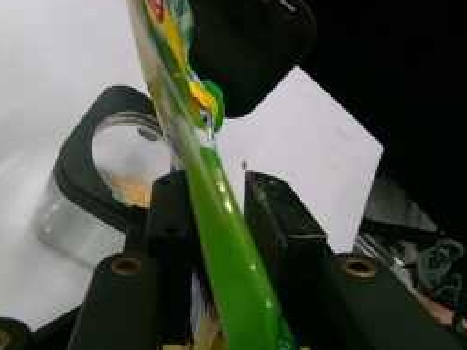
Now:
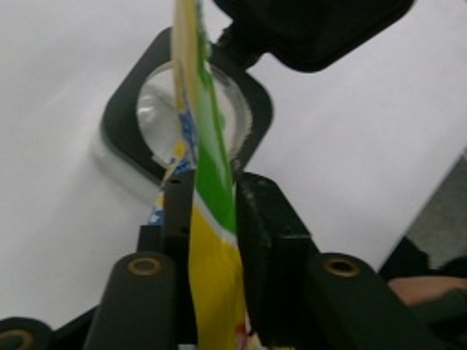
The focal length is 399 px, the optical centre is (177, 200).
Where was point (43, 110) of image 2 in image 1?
out of view
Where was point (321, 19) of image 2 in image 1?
[245, 65]
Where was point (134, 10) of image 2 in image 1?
[66, 99]
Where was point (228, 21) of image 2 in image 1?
hidden
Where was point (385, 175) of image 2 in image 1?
hidden
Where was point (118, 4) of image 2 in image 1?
[50, 94]
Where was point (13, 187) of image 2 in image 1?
out of view
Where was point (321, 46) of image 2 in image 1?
[248, 90]
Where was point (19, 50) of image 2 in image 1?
out of view
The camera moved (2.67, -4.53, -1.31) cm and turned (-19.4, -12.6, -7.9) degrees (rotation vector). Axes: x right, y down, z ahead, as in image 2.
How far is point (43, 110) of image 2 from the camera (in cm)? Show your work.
Same point in image 1: out of view, so can't triangulate
Depth by eye: about 25.4 cm
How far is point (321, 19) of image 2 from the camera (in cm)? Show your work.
Same point in image 1: (245, 65)
Lens distortion: small
With the camera's turn undone = (245, 65) rotated by (19.4, 12.6, 7.9) degrees = (402, -111)
Parallax in y = -111 - 19 = -130 px
Pixels from centre = -111 - 200 = -311 px
Depth = (focal length * move down - pixels from centre * move ahead) / parallax = (399 * (-4.53) - (-311) * (-1.31)) / (-130) = (-1807.47 - 407.41) / (-130) = -2214.88 / (-130) = 17.0 cm
